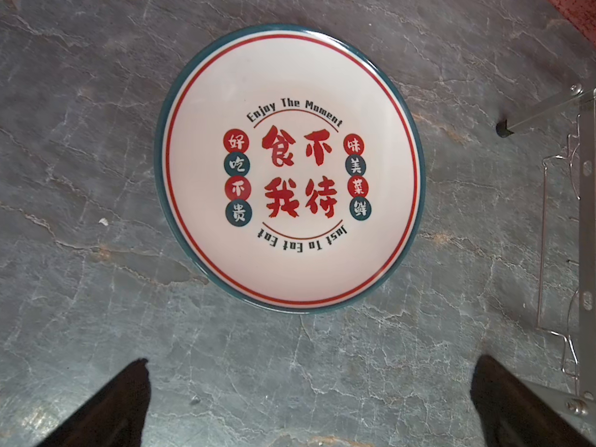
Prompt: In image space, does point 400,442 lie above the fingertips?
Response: no

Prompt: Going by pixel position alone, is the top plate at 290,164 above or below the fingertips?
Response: above

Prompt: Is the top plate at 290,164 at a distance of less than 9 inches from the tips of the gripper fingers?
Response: yes

